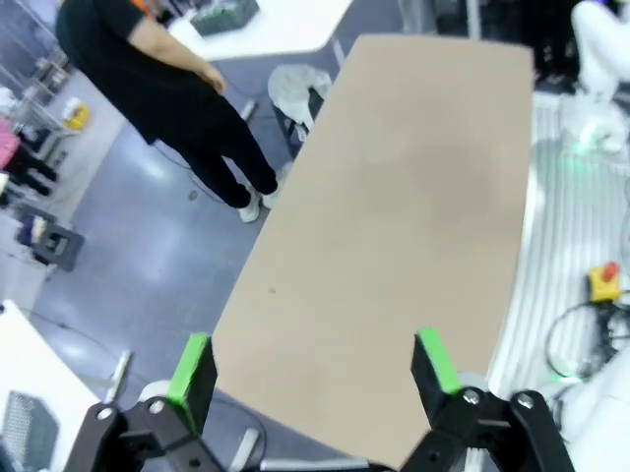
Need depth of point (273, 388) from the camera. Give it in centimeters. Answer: 71.7 cm
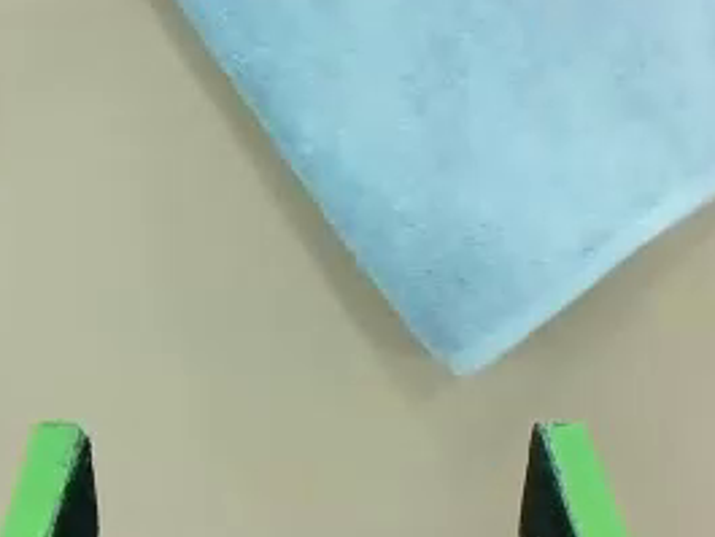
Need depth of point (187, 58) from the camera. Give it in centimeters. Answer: 31.6 cm
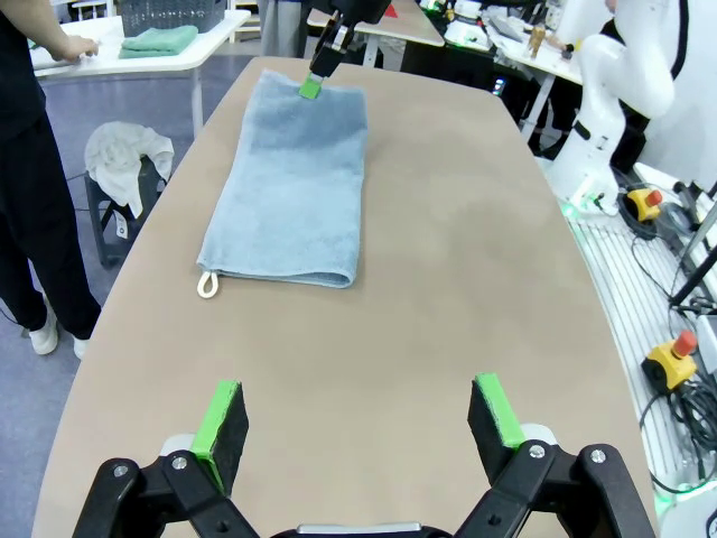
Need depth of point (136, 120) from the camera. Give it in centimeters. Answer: 217.5 cm
